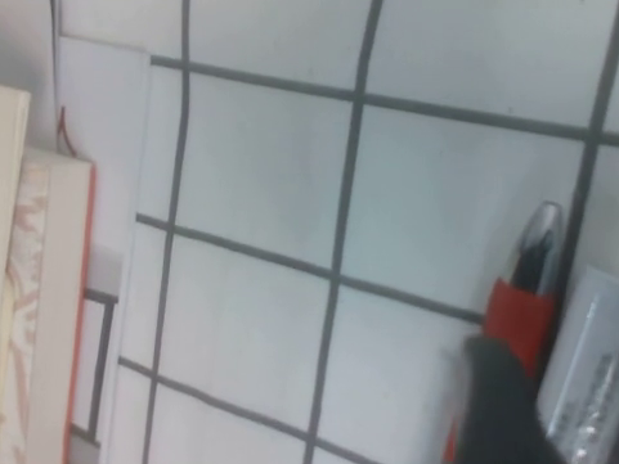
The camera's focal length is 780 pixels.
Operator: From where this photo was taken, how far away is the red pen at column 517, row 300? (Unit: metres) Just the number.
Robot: 0.14
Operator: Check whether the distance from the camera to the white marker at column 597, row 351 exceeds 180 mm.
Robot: No.
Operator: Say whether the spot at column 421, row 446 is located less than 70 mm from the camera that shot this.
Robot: No.
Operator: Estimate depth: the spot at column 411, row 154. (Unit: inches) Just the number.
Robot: 6
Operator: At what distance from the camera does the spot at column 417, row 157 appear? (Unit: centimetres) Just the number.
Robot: 16
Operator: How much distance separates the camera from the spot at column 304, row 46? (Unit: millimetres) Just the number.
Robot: 173
